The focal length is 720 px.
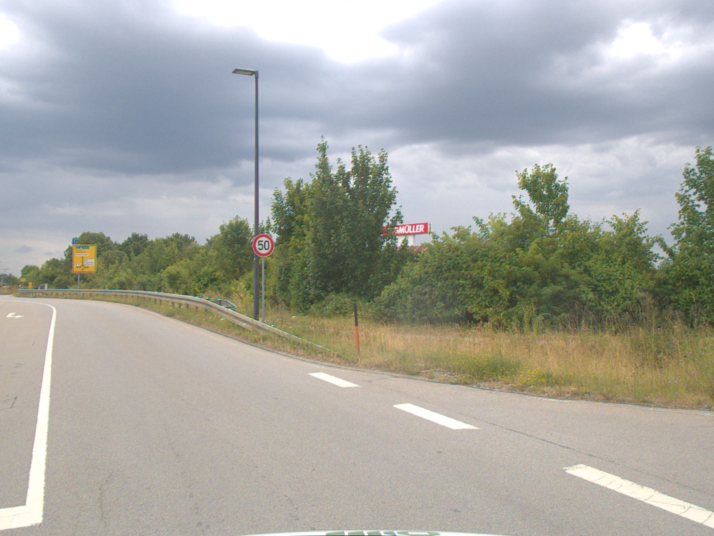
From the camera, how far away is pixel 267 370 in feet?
38.3

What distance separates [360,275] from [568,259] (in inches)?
326

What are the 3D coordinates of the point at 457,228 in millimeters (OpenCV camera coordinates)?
(2763, -1037, 19953)

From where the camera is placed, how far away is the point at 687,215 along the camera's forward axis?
18.7 metres

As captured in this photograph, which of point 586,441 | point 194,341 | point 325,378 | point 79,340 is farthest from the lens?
point 79,340

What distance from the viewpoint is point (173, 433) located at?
277 inches

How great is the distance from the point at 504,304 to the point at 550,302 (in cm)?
118

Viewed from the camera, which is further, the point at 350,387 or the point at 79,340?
the point at 79,340

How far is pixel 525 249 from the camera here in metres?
20.2

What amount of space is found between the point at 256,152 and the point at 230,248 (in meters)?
23.9

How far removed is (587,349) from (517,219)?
879 cm

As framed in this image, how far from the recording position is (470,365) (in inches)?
428

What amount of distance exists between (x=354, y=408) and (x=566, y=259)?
517 inches

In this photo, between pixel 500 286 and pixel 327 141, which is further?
pixel 327 141

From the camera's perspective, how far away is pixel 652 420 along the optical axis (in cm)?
709

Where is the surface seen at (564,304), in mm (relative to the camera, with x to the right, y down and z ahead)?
(5590, 947, 19498)

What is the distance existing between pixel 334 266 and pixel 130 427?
1986 centimetres

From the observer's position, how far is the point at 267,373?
36.7ft

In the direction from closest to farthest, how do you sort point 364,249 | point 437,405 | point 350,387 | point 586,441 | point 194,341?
1. point 586,441
2. point 437,405
3. point 350,387
4. point 194,341
5. point 364,249

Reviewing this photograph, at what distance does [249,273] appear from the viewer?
41799 mm

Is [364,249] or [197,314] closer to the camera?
[197,314]

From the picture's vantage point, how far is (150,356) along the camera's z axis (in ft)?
46.2

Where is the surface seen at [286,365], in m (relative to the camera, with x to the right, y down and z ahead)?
(-1.19, 1.57, 12.15)
